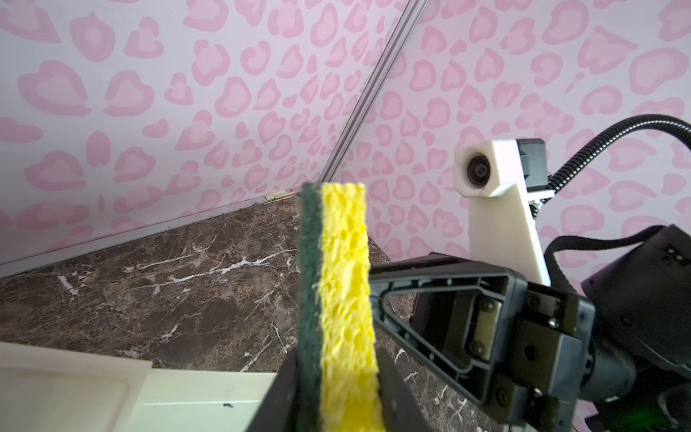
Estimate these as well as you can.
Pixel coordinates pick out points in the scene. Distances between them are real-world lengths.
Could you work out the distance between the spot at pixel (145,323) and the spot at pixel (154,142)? 26.1 centimetres
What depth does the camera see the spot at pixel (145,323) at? 39.5 centimetres
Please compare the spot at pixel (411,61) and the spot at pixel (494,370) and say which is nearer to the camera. The spot at pixel (494,370)
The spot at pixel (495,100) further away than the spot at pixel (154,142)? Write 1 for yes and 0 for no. 1
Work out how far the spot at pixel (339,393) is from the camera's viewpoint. 6.6 centimetres
